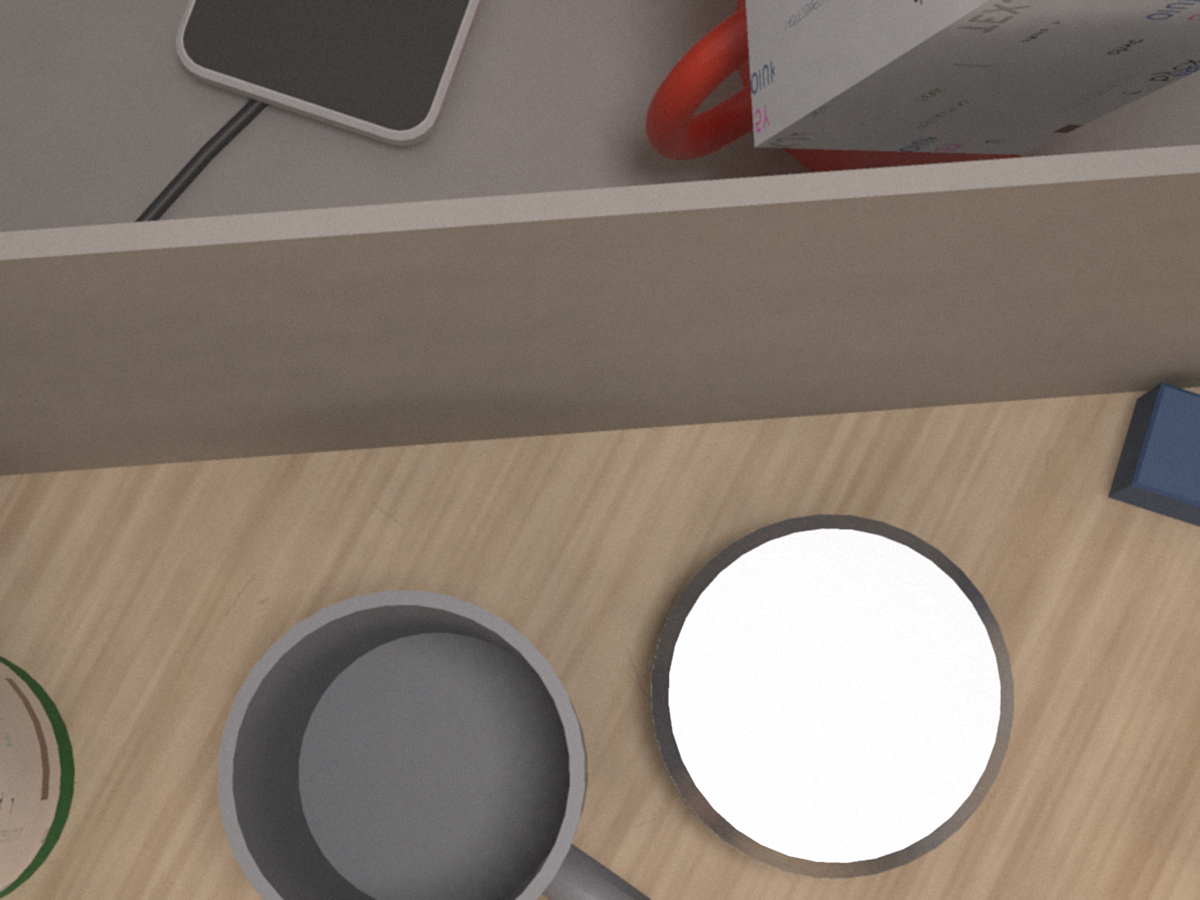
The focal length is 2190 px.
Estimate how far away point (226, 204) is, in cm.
55.8
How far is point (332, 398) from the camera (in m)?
0.48
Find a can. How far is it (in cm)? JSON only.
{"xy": [831, 696], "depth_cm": 50.8}
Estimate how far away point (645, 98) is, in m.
0.56
